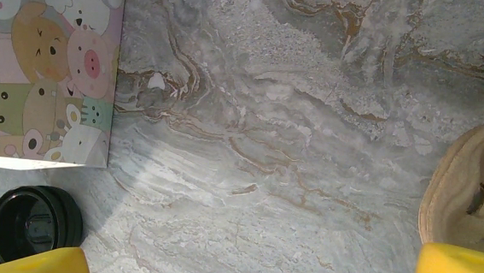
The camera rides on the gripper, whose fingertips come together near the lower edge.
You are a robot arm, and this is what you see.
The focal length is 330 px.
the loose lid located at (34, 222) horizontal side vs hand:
Left
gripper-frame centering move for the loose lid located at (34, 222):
Left: 8.9 inches, then down: 6.2 inches
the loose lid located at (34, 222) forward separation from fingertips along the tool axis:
8.1 inches
